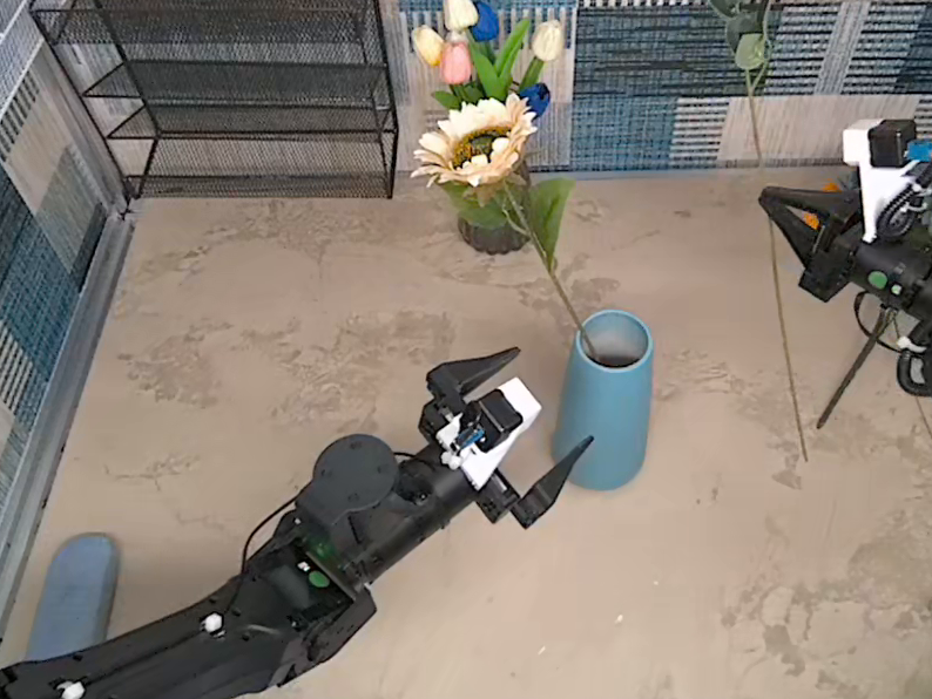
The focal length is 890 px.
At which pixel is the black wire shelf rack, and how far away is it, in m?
(207, 65), 1.130 m
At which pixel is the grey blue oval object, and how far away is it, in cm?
(78, 596), 84.0 cm
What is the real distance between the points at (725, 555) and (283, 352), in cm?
54.9
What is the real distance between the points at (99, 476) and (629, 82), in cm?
79.3
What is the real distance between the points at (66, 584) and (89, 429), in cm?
20.4
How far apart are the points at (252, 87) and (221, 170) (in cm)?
15.3
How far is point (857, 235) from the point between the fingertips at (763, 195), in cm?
10.8
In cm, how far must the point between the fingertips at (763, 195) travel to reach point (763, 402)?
32.1
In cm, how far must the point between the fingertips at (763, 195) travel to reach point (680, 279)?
35.9
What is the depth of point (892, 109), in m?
1.225
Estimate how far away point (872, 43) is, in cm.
114.2
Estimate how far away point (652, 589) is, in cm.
87.9
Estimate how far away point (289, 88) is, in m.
1.157
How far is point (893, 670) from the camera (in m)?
0.832
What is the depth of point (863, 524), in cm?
92.4
